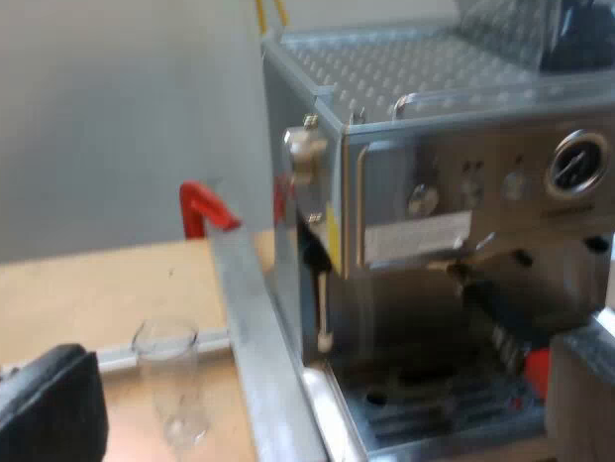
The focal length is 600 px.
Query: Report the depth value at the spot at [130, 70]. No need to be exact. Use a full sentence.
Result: The depth of the spot at [130, 70] is 38 in.
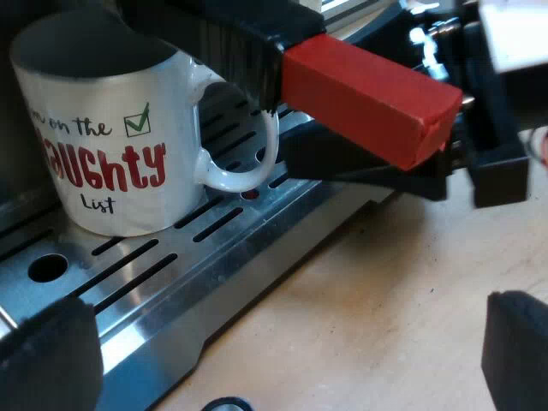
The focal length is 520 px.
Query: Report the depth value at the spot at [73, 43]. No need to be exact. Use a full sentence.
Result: The depth of the spot at [73, 43] is 9 in.
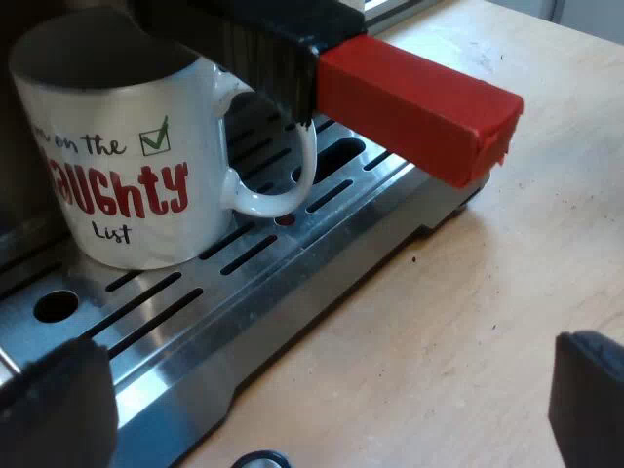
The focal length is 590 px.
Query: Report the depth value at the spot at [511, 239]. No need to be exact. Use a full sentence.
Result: The depth of the spot at [511, 239] is 15 in.
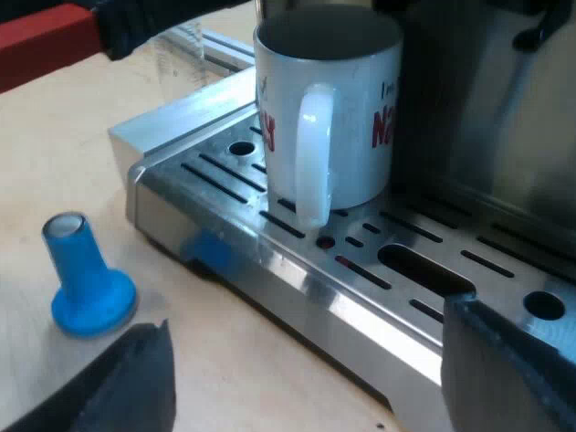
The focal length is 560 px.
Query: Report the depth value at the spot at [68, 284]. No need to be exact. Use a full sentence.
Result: The depth of the spot at [68, 284] is 13 in.
